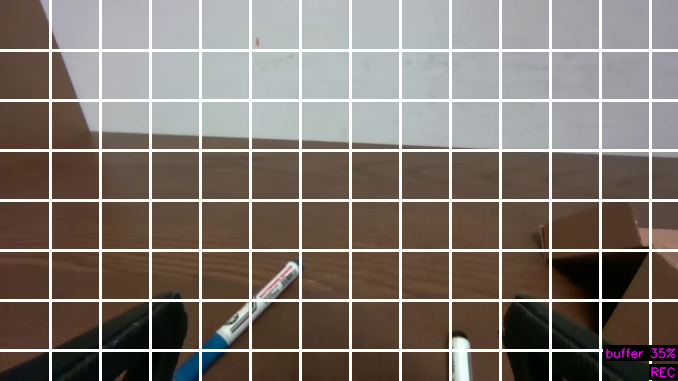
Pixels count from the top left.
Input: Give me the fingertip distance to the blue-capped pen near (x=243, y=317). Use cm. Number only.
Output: 21.4
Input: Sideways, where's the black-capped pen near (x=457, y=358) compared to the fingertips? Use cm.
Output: 8.4 right
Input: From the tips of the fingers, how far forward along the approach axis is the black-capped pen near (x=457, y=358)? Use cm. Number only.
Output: 9.9
